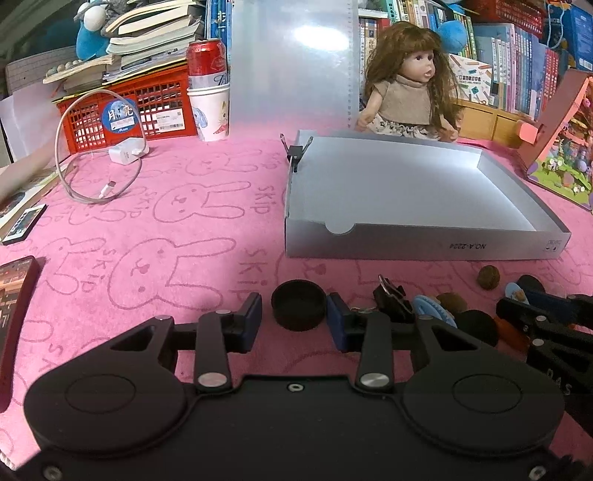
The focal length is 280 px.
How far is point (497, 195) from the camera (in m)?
0.301
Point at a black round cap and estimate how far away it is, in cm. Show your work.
Location: (297, 301)
Opposite edges: (298, 279), (298, 331)
Apparent size = 331 - 279 = 52 px
Physical size ≈ 3.1 cm
Depth = focal length * physical size / apparent size = 280 * 3.1 / 52 = 16.7 cm
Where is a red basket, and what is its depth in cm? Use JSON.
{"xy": [157, 92], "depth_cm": 43.9}
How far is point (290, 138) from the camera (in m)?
0.443
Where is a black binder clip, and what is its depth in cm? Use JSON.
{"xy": [295, 152], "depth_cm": 29.3}
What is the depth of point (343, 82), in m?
0.408
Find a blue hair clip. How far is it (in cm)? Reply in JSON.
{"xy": [425, 306], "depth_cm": 15.6}
